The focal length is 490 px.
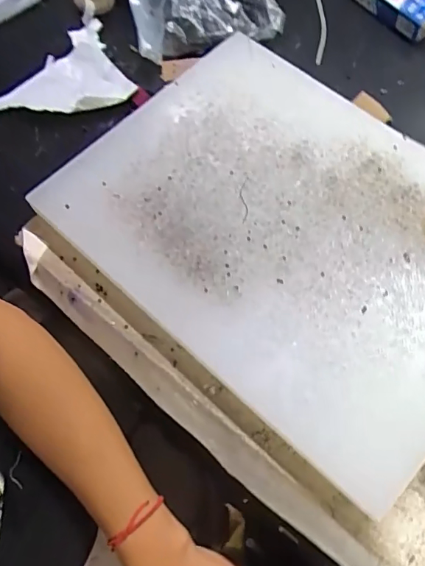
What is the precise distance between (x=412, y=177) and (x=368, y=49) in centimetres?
24.0

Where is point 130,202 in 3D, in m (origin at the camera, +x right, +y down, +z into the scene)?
(-0.068, -0.066, 0.407)

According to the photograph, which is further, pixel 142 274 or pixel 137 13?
pixel 137 13

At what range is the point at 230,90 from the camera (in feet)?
1.51

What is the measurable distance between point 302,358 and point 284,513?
0.11 metres

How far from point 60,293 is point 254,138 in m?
0.21

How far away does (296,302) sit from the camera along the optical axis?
0.35 metres

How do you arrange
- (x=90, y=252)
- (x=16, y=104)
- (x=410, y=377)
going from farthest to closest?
(x=16, y=104)
(x=90, y=252)
(x=410, y=377)

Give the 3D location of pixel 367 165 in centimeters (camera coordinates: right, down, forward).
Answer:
(13.0, -9.8, 40.2)

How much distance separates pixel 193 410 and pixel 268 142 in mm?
234

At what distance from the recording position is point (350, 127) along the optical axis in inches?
16.34

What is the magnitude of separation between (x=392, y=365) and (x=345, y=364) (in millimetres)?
32

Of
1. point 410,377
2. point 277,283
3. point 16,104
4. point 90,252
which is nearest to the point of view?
point 410,377

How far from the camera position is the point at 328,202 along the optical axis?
387mm

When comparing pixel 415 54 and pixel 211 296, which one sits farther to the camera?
pixel 415 54

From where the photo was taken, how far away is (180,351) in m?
0.37

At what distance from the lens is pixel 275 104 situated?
43.4 centimetres

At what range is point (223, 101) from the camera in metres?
0.46

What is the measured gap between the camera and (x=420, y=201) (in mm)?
387

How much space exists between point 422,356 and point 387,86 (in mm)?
317

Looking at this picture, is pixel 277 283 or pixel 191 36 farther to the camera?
pixel 191 36

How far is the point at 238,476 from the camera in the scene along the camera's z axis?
13.54 inches

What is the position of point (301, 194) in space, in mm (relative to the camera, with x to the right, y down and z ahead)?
(73, -72, 393)
